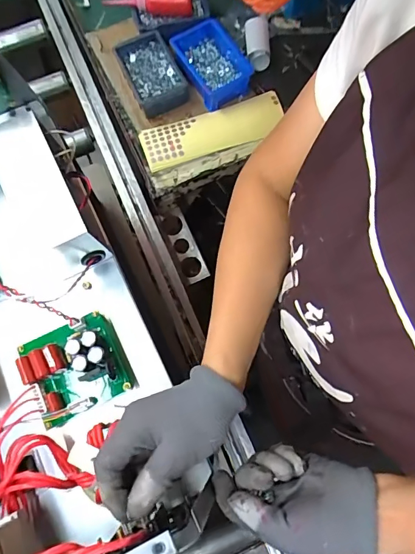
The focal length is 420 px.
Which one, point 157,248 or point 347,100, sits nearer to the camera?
point 347,100

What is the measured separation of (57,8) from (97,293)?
2.447 feet

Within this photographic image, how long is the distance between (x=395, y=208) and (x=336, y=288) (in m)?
0.065

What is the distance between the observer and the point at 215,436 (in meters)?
0.331

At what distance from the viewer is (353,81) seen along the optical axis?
27.1cm

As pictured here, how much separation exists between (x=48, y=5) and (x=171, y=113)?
1.321ft

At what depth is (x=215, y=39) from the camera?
2.645 feet

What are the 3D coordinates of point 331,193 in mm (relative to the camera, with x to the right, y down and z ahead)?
(84, -56, 281)

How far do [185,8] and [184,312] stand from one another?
1.894 feet

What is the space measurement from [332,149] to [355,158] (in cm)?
2.7

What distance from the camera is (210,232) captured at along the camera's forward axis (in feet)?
3.933

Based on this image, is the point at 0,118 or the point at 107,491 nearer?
the point at 107,491

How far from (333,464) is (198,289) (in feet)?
1.434

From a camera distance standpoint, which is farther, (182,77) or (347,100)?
(182,77)

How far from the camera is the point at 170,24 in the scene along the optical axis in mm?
788

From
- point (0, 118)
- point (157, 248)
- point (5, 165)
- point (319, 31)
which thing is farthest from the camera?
point (319, 31)

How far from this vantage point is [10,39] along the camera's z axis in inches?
35.34

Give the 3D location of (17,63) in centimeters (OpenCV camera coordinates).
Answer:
(-43.8, -49.4, 95.9)

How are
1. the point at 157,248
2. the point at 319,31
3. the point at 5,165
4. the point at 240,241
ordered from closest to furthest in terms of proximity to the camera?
the point at 240,241 < the point at 5,165 < the point at 157,248 < the point at 319,31

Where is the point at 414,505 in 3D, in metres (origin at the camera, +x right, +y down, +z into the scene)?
(0.163, 0.180, 0.327)

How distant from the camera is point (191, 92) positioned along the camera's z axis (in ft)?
2.518

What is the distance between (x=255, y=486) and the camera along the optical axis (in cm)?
34.6

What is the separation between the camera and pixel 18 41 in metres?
0.918
